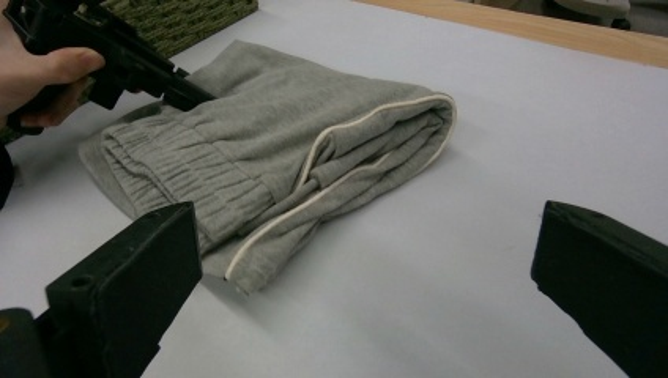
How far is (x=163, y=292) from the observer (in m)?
0.074

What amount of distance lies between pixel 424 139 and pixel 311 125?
3.02 inches

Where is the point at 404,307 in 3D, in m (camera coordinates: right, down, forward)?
(0.037, 0.062, 0.177)

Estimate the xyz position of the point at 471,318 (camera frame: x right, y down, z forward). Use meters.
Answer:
(0.069, 0.065, 0.169)

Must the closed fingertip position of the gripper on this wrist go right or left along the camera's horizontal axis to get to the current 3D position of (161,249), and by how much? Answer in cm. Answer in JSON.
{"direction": "left", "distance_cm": 4.6}

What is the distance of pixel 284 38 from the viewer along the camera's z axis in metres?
0.388

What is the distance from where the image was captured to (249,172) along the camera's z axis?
0.701ft

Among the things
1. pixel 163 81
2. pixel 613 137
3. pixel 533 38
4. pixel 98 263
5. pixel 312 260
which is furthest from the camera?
pixel 533 38

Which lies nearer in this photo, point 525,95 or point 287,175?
point 287,175

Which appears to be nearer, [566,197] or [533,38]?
[566,197]

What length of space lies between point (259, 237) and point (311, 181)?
46 mm

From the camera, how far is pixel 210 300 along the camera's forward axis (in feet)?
0.633

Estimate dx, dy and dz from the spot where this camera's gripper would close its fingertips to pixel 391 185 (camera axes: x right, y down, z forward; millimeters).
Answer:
(29, -9, 112)

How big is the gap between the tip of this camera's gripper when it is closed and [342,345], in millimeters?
91

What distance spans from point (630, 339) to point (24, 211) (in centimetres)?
35.1

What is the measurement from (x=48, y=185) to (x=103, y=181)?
0.247 feet

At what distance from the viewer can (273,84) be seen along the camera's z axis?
0.289 meters

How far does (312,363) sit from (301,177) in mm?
101

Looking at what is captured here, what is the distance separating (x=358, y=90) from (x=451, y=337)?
17.5 cm

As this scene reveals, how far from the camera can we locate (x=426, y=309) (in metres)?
0.175

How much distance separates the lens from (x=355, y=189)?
0.212 m

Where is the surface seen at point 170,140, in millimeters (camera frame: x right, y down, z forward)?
(-110, -32, 231)

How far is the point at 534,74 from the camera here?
288 mm

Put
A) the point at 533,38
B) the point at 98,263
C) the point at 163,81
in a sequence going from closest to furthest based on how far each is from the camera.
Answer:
the point at 98,263
the point at 163,81
the point at 533,38

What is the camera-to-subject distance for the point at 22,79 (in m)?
0.226

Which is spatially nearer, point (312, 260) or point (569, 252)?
point (569, 252)

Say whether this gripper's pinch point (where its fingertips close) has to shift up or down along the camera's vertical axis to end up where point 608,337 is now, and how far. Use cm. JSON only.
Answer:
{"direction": "down", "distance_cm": 2.5}
